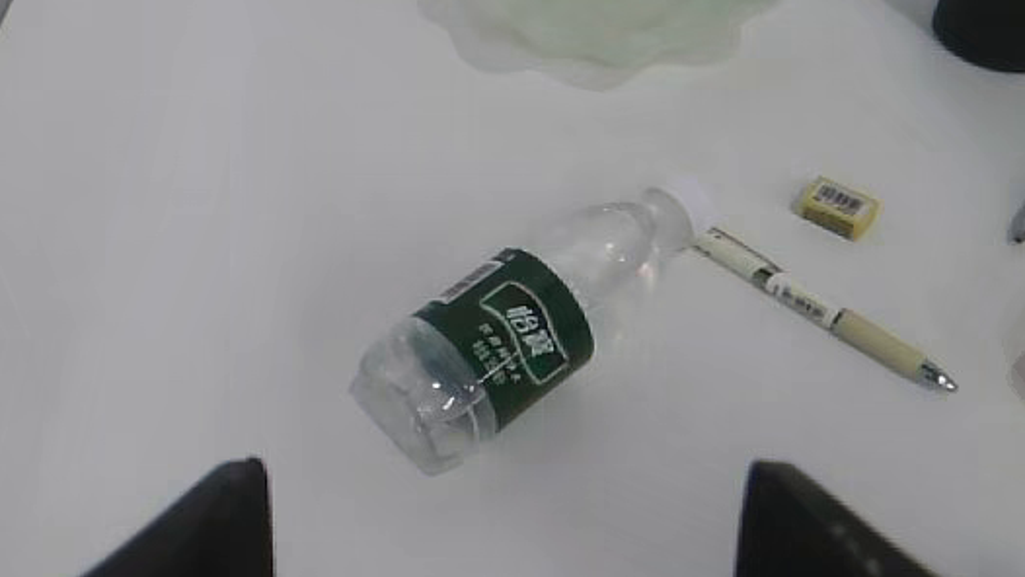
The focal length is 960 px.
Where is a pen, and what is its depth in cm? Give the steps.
Position in the image: (858, 332)
Opposite edges: (702, 236), (956, 391)
Apparent size = √((956 − 702)² + (391 − 236)²) = 298 px
Real size ≈ 12.7 cm
Depth = focal length × real size ÷ apparent size = 960 × 12.7 ÷ 298 = 40.9 cm
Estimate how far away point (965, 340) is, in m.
0.423
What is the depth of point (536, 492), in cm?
38.3
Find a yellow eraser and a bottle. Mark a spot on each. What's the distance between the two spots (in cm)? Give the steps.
Yellow eraser: at (827, 201), depth ≈ 46.5 cm
Bottle: at (503, 338), depth ≈ 36.7 cm
Difference in the image plane ≈ 16.9 cm
Depth difference = 46.5 − 36.7 = 9.8 cm
Distance = √(difference in the image plane² + depth difference²) = √(16.9² + 9.8²) = 19.5 cm
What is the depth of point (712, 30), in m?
0.520
